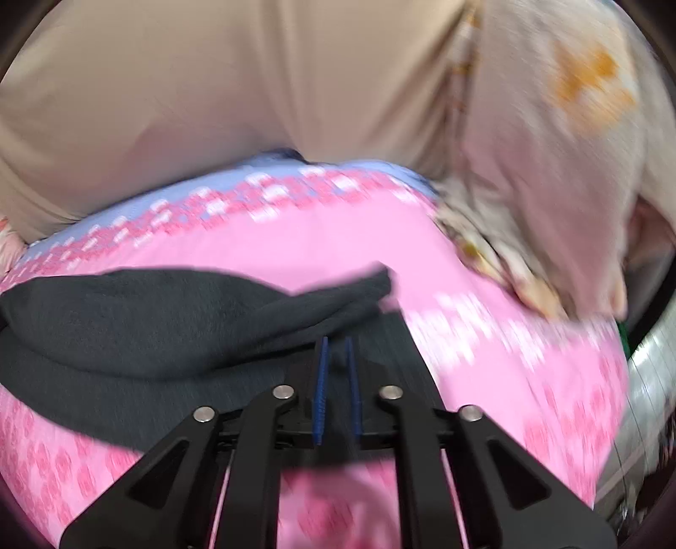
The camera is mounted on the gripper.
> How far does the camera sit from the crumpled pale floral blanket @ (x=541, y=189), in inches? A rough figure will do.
8 inches
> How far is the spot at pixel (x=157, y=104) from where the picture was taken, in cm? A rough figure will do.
27 centimeters
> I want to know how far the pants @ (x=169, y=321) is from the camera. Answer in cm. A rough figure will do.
16 centimeters
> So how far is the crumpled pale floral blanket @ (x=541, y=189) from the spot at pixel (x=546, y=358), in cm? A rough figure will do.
17 centimeters
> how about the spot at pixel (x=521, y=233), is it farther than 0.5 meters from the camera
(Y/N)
N
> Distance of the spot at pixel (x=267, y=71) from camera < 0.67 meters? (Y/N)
Y
